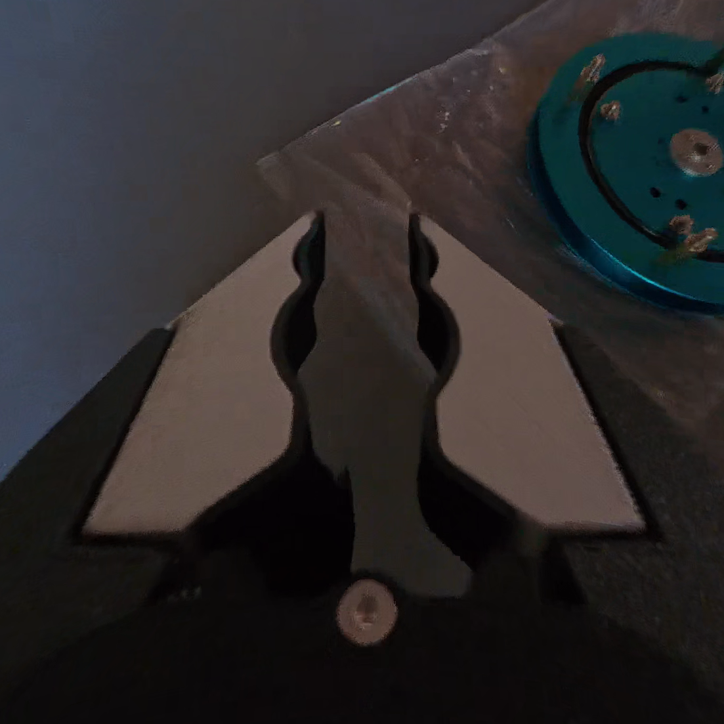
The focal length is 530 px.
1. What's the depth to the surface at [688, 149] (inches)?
It's 7.2 in away.
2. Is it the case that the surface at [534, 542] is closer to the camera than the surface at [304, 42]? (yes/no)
Yes.
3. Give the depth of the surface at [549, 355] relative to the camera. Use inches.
Estimated at 3.5 in.
